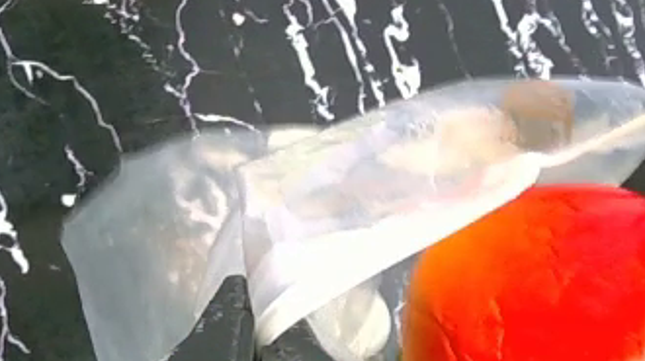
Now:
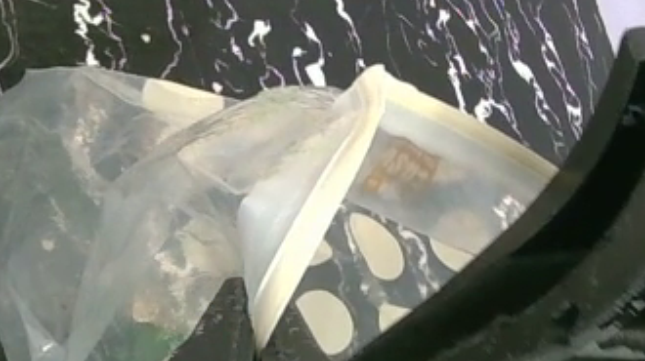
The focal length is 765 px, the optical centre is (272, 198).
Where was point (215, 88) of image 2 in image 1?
[236, 20]
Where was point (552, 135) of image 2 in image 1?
[602, 49]
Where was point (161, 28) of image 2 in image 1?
out of view
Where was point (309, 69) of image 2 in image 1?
out of view
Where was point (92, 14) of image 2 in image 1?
out of view
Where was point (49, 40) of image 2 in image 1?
out of view
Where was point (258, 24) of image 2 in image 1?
out of view
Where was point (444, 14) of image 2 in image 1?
out of view
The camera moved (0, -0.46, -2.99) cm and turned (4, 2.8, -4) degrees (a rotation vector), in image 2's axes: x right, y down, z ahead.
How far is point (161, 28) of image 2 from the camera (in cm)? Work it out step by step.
Same point in image 1: out of view, so can't triangulate
Depth by eye ≈ 41.2 cm
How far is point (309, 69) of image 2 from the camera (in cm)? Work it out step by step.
Same point in image 1: out of view, so can't triangulate
Depth by eye ≈ 47.8 cm
